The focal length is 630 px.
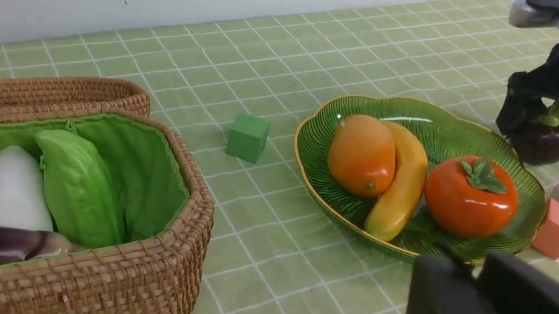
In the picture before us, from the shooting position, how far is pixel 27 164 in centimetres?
46.2

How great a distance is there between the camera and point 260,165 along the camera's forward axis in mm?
680

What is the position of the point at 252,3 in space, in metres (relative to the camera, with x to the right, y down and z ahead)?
(-0.039, -0.220, 0.896)

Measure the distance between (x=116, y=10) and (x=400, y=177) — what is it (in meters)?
0.420

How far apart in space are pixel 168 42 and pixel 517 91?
43.2cm

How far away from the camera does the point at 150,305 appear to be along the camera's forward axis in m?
0.406

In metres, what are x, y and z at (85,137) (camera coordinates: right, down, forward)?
(-0.153, -0.015, 0.488)

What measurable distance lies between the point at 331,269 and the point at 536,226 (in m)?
0.196

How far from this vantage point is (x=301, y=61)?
0.871 m

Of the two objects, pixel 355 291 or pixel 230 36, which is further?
pixel 230 36

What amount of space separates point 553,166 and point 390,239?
30.7cm

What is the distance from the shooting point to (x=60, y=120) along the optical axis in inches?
18.84

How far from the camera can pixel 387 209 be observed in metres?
0.589

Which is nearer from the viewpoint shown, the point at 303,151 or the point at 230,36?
the point at 303,151

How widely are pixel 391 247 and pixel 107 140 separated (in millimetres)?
261

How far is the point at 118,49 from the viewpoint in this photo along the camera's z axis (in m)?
0.800

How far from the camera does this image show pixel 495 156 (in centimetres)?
67.9

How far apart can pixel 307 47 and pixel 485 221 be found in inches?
16.09

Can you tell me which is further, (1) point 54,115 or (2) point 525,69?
(2) point 525,69

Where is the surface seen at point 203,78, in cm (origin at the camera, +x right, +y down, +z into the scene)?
(-9.6, -9.9, 78.7)

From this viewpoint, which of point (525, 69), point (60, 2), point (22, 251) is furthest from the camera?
point (525, 69)

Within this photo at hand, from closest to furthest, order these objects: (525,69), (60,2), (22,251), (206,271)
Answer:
(22,251) < (206,271) < (60,2) < (525,69)

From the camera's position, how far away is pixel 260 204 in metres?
0.634
